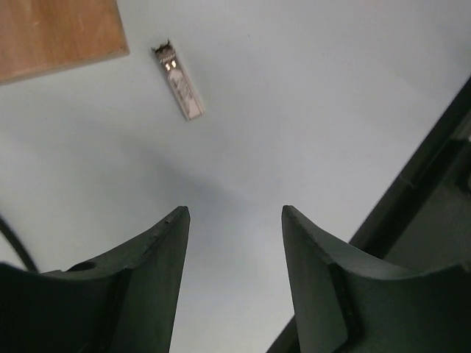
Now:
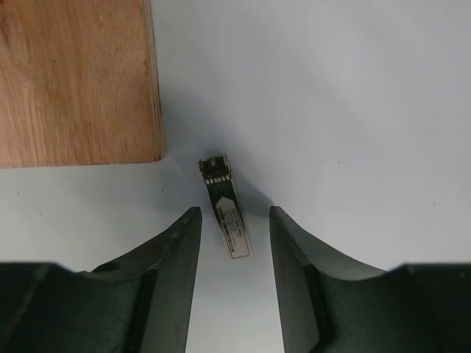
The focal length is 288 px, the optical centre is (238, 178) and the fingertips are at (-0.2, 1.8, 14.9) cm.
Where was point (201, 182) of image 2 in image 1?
[155, 62]
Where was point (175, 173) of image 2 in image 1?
[137, 61]
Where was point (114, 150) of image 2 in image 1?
[92, 45]
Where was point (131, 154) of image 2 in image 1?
[105, 46]
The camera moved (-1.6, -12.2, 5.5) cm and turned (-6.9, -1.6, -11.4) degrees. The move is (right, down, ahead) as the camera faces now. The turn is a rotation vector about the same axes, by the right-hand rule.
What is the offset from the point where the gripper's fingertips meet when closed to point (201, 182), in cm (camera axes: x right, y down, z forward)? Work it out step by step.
Match in image 1: (155, 62)
Lens distortion: small
With the camera's turn undone = (155, 62) rotated by (6.9, 1.6, 11.4) degrees = (188, 6)
Parallax in y = 6 - 182 = -176 px
Pixels from centre = 6 - 178 = -172 px
Depth = (focal length * move down - pixels from centre * move ahead) / parallax = (288 * (-12.2) - (-172) * 5.5) / (-176) = (-3513.6 - (-946)) / (-176) = -2567.6 / (-176) = 14.6 cm
Right of the camera = (x - centre x) * depth / focal length = (201 - 238) * 14.6 / 288 = -1.9 cm
Down from the camera = (y - centre y) * depth / focal length = (182 - 178) * 14.6 / 288 = 0.2 cm
From the fingertips = (right, down, depth) - fingertips = (-1.9, 0.2, 14.6) - (-0.2, 1.8, 14.9) = (-1.7, -1.6, -0.3) cm
Is that point where the fingertips would close? maybe
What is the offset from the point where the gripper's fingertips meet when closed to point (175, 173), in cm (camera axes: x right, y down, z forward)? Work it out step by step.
Match in image 1: (137, 61)
Lens distortion: small
With the camera's turn undone = (137, 61) rotated by (6.9, 1.6, 11.4) degrees = (170, 1)
Parallax in y = 1 - 173 = -172 px
Pixels from centre = 1 - 178 = -177 px
Depth = (focal length * move down - pixels from centre * move ahead) / parallax = (288 * (-12.2) - (-177) * 5.5) / (-172) = (-3513.6 - (-973.5)) / (-172) = -2540.1 / (-172) = 14.8 cm
Right of the camera = (x - centre x) * depth / focal length = (175 - 238) * 14.8 / 288 = -3.2 cm
Down from the camera = (y - centre y) * depth / focal length = (173 - 178) * 14.8 / 288 = -0.3 cm
From the fingertips = (right, down, depth) - fingertips = (-3.2, -0.3, 14.8) - (-0.2, 1.8, 14.9) = (-3.0, -2.1, -0.1) cm
Is that point where the fingertips would close? no
